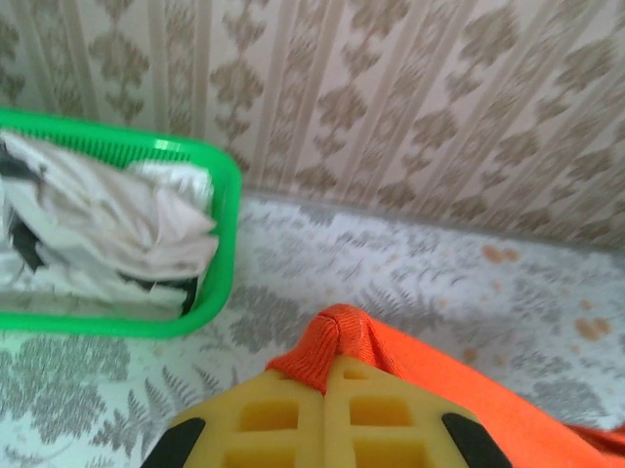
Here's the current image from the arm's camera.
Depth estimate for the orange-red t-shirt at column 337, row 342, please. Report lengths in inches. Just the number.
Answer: 3.4
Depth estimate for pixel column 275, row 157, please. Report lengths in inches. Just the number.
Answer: 22.8
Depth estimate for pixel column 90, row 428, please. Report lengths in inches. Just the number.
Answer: 14.0
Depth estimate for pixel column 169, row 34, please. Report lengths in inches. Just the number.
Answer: 17.2
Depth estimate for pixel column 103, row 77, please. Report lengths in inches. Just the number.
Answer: 18.6
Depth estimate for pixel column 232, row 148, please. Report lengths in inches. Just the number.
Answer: 22.2
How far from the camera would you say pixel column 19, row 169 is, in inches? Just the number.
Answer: 12.5
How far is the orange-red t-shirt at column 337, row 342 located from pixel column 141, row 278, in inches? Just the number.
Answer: 13.9
